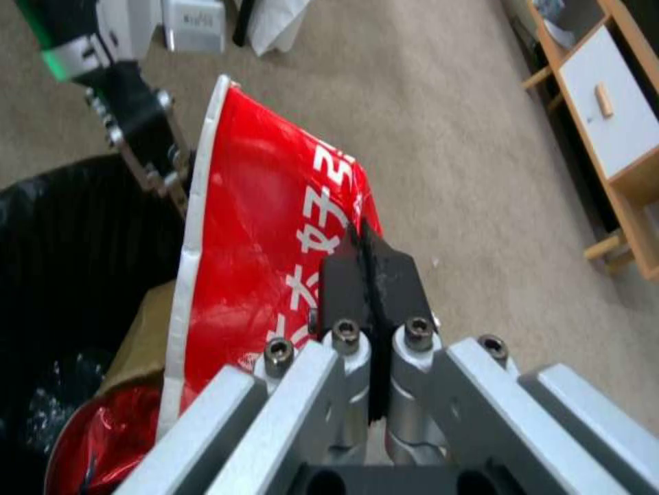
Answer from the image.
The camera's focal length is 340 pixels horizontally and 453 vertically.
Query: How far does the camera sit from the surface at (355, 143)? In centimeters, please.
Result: 84.2 cm
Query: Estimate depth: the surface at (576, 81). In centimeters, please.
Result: 139.9 cm
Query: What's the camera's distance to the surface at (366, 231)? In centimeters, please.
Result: 11.7 cm
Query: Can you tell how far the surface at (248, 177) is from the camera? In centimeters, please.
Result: 11.4 cm
